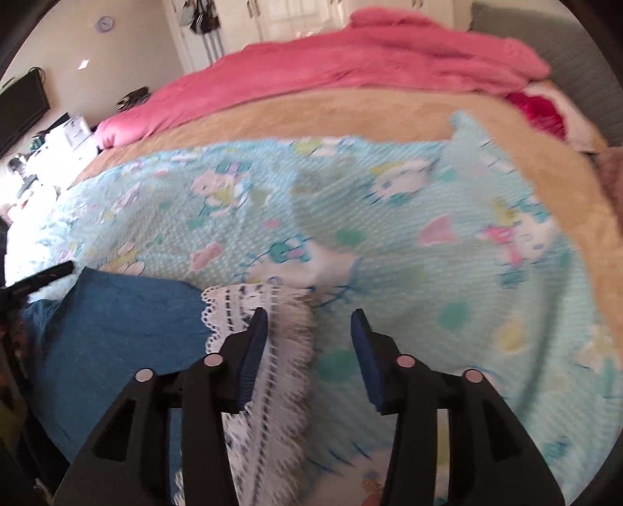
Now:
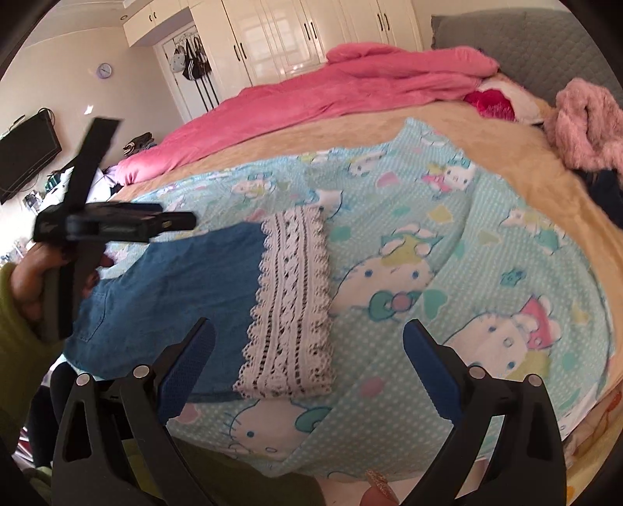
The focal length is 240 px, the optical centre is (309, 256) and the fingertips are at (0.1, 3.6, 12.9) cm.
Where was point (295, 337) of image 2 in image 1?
out of view
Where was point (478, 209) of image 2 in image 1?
[561, 333]
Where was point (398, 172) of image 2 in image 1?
[454, 216]
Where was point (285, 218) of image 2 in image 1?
[245, 305]
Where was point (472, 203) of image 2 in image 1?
[555, 319]
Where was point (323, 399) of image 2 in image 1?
out of view
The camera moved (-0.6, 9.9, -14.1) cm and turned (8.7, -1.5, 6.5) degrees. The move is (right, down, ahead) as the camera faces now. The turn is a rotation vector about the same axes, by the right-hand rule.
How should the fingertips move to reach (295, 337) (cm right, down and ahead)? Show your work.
In image 1: out of view, so can't triangulate
Depth ≈ 16.9 cm
Right of the camera ≈ -1.0 cm
Down from the camera ≈ 6.0 cm
Offset = (right, down, depth) − fingertips = (-1.0, 6.0, 16.9) − (0.1, 3.6, 12.9) = (-1.1, 2.4, 4.0) cm
Between the fingers? no
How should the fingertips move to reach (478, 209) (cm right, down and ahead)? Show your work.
In image 1: (561, 333)
Lens distortion: too large to triangulate
Depth ≈ 21.4 cm
Right of the camera ≈ 18.9 cm
Down from the camera ≈ -5.2 cm
Offset = (right, down, depth) − fingertips = (18.9, -5.2, 21.4) − (0.1, 3.6, 12.9) = (18.8, -8.8, 8.5) cm
Between the fingers? no
